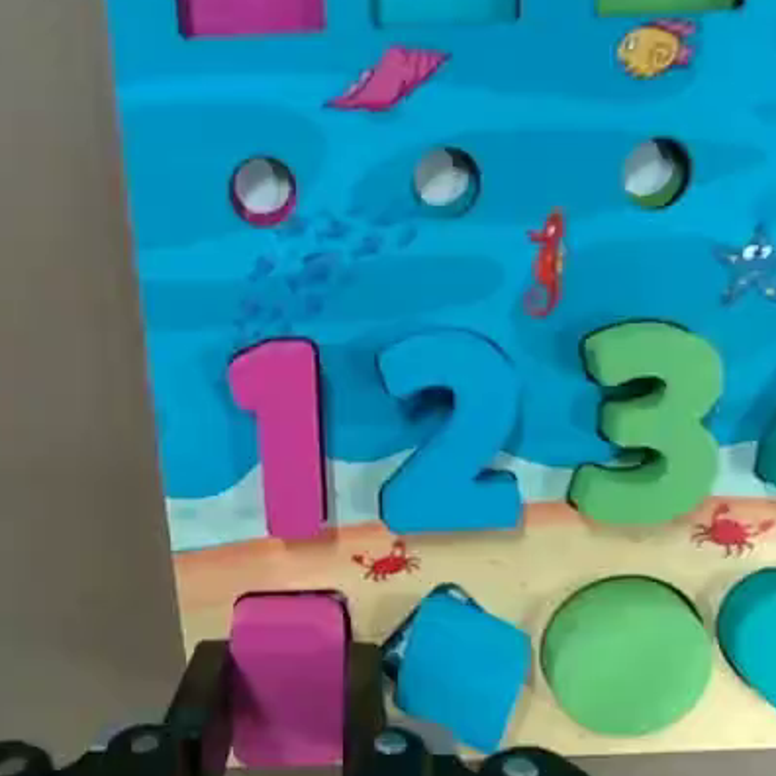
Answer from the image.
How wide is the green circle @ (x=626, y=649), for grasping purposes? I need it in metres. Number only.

0.034

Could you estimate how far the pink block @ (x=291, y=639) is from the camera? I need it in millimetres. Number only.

150

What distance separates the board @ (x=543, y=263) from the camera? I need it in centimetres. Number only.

14.4

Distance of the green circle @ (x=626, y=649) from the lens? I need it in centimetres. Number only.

16.0

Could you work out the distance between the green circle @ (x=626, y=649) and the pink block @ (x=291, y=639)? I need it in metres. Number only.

0.071

